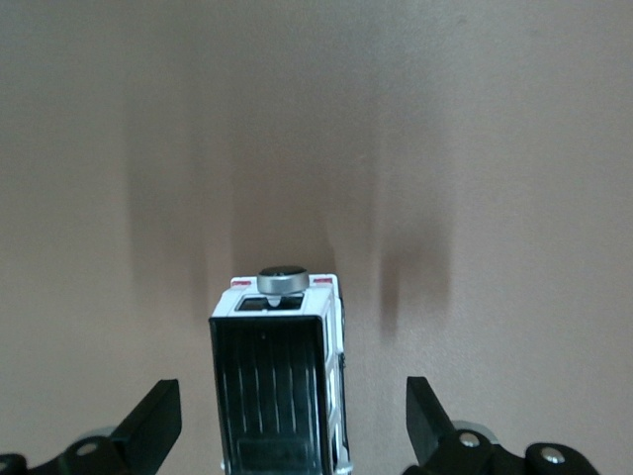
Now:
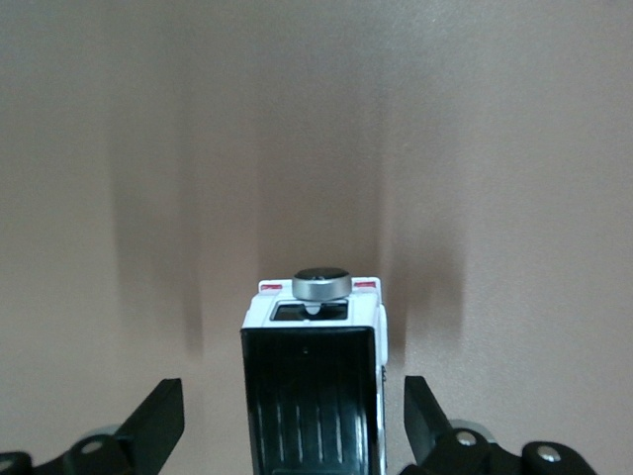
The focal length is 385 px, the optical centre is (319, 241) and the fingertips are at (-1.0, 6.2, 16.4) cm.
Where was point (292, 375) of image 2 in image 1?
[252, 357]
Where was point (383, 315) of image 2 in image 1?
[338, 306]
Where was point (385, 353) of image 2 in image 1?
[340, 340]
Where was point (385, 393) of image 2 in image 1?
[345, 378]
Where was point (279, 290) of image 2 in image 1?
[247, 285]
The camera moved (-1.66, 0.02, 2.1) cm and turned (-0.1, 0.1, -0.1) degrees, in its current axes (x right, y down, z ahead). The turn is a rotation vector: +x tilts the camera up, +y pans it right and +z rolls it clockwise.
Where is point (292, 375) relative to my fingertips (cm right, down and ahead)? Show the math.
Match in image 1: (252, 357)
Lens distortion: small
With the camera's turn undone = (252, 357) rotated by (0.1, -0.1, 0.1) degrees = (251, 356)
Parallax in x = 251 - 292 = -41 px
Pixels from centre = 251 - 319 = -68 px
Depth = (focal length * move right - pixels from centre * move ahead) / parallax = (385 * (-1.66) - (-68) * 2.1) / (-41) = (-639.1 - (-142.8)) / (-41) = -496.3 / (-41) = 12.1 cm
Right of the camera = (x - centre x) * depth / focal length = (292 - 319) * 12.1 / 385 = -0.8 cm
Down from the camera = (y - centre y) * depth / focal length = (375 - 241) * 12.1 / 385 = 4.2 cm
From the fingertips = (right, down, depth) - fingertips = (-0.8, 4.2, 12.1) - (-1.0, 6.2, 16.4) = (0.2, -2.0, -4.3) cm
If I closed now, would that point be between the fingertips? no
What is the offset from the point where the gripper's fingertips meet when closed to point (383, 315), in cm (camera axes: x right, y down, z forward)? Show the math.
Match in image 1: (338, 306)
Lens distortion: small
With the camera's turn undone = (338, 306) rotated by (0.1, -0.1, 0.1) degrees = (337, 305)
Parallax in x = 337 - 383 = -46 px
Pixels from centre = 337 - 319 = 18 px
Depth = (focal length * move right - pixels from centre * move ahead) / parallax = (385 * (-1.66) - 18 * 2.1) / (-46) = (-639.1 - 37.8) / (-46) = -676.9 / (-46) = 14.7 cm
Right of the camera = (x - centre x) * depth / focal length = (383 - 319) * 14.7 / 385 = 2.4 cm
Down from the camera = (y - centre y) * depth / focal length = (315 - 241) * 14.7 / 385 = 2.8 cm
From the fingertips = (right, down, depth) - fingertips = (2.4, 2.8, 14.7) - (-1.0, 6.2, 16.4) = (3.4, -3.4, -1.7) cm
If I closed now, would that point be between the fingertips? no
